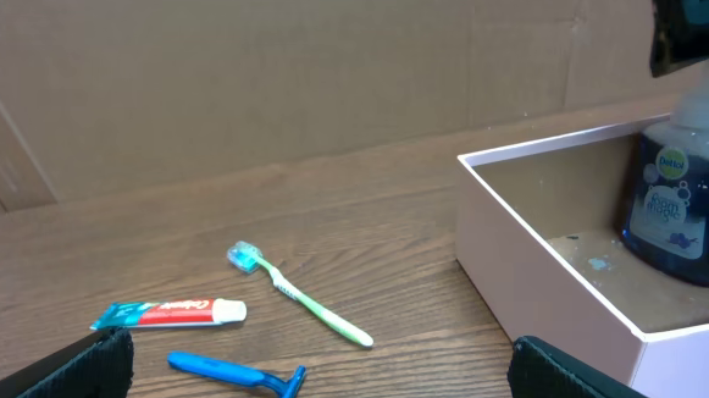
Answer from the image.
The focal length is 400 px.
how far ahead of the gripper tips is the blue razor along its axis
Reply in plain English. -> 13.0 centimeters in the pointing direction.
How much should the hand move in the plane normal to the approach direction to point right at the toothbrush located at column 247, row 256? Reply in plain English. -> The gripper should go 7.4 centimeters left and 14.9 centimeters down.
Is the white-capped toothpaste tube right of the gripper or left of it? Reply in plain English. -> Left, I think.
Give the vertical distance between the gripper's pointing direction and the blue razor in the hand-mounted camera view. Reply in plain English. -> Shift 15.6 centimeters down to line up.
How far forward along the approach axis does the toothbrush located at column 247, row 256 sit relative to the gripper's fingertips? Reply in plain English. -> 27.1 centimeters.
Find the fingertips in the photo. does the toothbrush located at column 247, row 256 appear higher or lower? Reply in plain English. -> The toothbrush located at column 247, row 256 is higher in the photo.
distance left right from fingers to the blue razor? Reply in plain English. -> 6.3 centimeters left, approximately.
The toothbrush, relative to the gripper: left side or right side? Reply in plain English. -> My answer: left.
